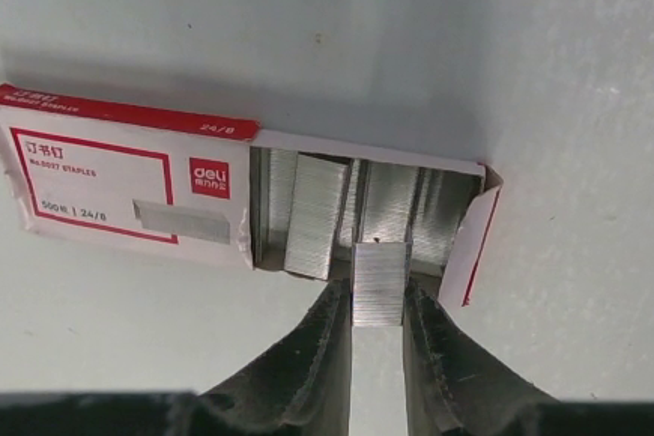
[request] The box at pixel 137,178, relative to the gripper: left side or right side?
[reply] left
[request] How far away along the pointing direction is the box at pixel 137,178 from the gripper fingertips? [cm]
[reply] around 2.1 centimetres
